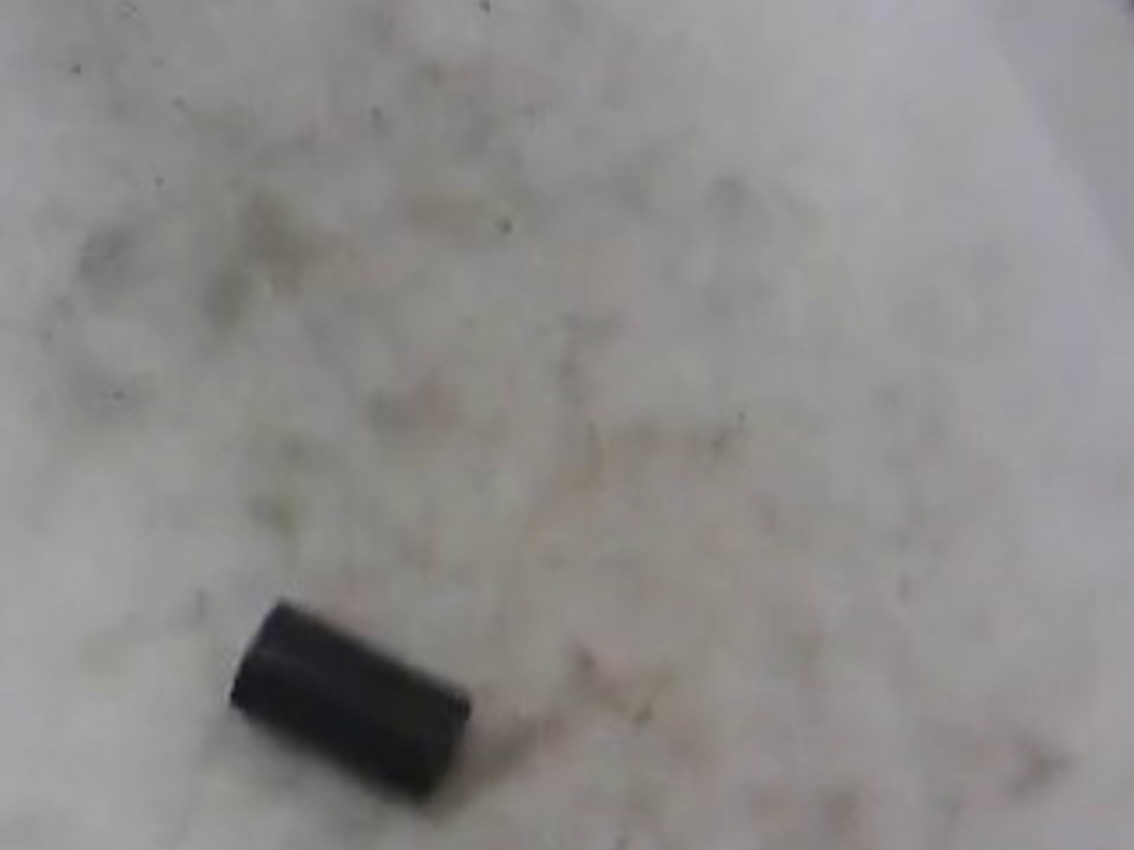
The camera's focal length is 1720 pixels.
The loose sleeve at (x=348, y=701) appears at a camera distance of twenty-five centimetres.
The object referred to as the loose sleeve at (x=348, y=701) is roughly four centimetres long.
